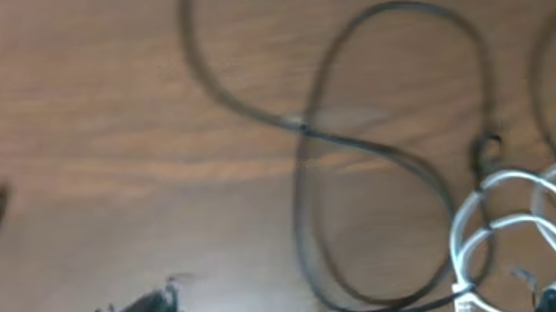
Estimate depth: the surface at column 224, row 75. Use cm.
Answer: 43.7 cm or so.
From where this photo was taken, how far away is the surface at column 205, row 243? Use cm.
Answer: It's about 42.4 cm away.
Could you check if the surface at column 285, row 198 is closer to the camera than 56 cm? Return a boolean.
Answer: true
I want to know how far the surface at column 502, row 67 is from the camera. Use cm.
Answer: 41.0 cm.
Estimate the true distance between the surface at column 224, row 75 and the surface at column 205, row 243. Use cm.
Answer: About 13.9 cm apart.
